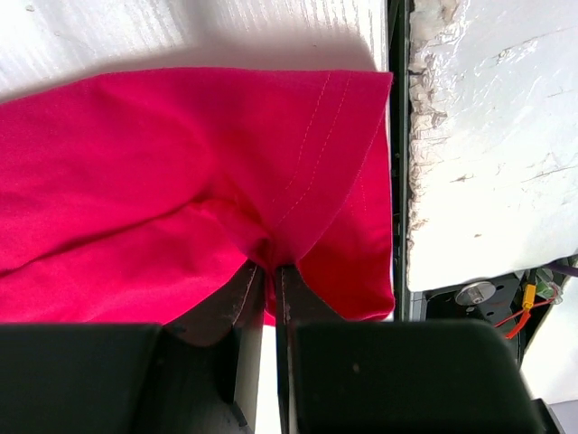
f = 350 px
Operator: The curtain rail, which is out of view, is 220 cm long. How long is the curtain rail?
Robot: 220 cm
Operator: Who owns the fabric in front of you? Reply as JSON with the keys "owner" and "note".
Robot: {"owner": null, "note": "The photo can't show who owns the fabric."}
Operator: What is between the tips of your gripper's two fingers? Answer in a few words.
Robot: A pinched part of the red-pink fabric.
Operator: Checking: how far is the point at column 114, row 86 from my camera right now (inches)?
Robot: ~5.3 inches.
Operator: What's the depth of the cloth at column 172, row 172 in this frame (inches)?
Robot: ~6.5 inches.
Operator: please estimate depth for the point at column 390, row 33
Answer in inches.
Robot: ~5.4 inches.
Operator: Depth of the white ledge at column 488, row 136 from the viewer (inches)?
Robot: ~6.8 inches.
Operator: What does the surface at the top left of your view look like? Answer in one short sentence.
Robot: It is a white surface with a faint wood-grain texture.
